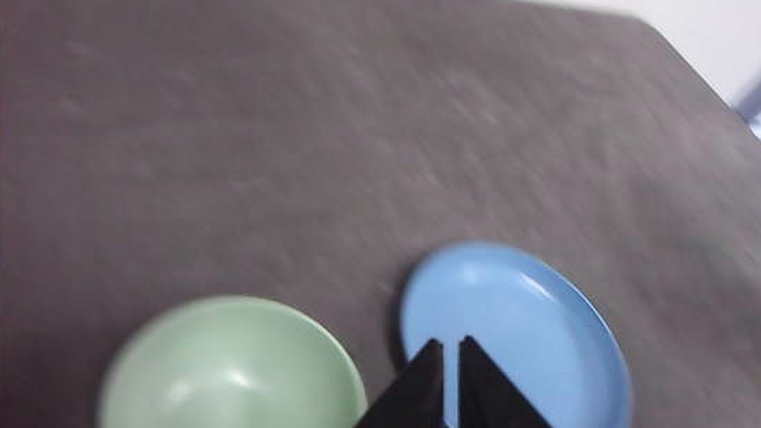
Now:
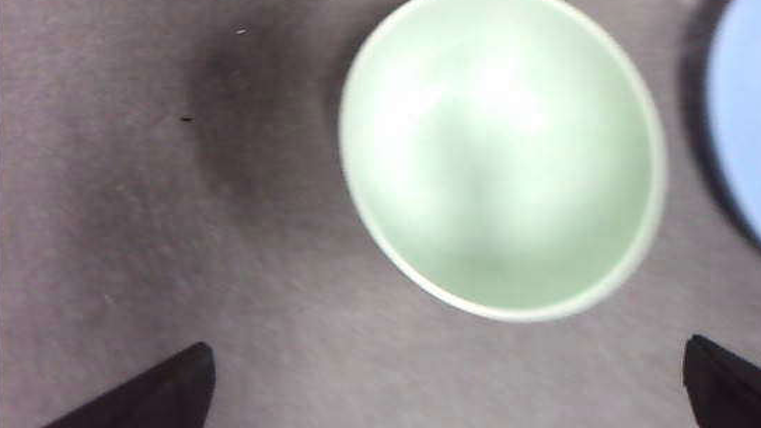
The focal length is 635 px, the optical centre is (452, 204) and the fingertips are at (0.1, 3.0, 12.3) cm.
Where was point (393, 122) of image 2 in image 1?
[150, 419]
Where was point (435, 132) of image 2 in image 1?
[188, 419]
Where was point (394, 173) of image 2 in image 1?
out of view
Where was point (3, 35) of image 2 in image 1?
out of view
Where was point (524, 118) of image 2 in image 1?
[267, 394]
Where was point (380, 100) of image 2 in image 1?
[137, 403]
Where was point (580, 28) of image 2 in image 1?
[305, 323]
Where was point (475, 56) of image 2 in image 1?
[220, 356]
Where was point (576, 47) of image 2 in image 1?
[302, 336]
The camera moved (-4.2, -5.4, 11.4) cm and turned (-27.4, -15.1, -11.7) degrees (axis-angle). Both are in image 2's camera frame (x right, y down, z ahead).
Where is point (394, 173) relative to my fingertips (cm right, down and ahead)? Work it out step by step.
Same point in image 1: out of view, so can't triangulate
Estimated depth ~ 28.7 cm
Right of the camera = (x - centre x) * depth / focal length = (394 - 452) * 28.7 / 635 = -2.6 cm
Down from the camera = (y - centre y) * depth / focal length = (173 - 204) * 28.7 / 635 = -1.4 cm
From the fingertips = (right, down, depth) - fingertips = (-2.6, -1.4, 28.7) - (0.1, 3.0, 12.3) = (-2.7, -4.4, 16.4) cm
Would closing now pinch that exact spot? no
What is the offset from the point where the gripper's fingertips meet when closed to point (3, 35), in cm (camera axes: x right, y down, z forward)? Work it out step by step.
Same point in image 1: out of view, so can't triangulate
Estimated depth ~ 25.8 cm
Right of the camera = (x - centre x) * depth / focal length = (3 - 452) * 25.8 / 635 = -18.2 cm
Down from the camera = (y - centre y) * depth / focal length = (35 - 204) * 25.8 / 635 = -6.9 cm
From the fingertips = (right, down, depth) - fingertips = (-18.2, -6.9, 25.8) - (0.1, 3.0, 12.3) = (-18.3, -9.9, 13.5) cm
Would closing now pinch that exact spot? no
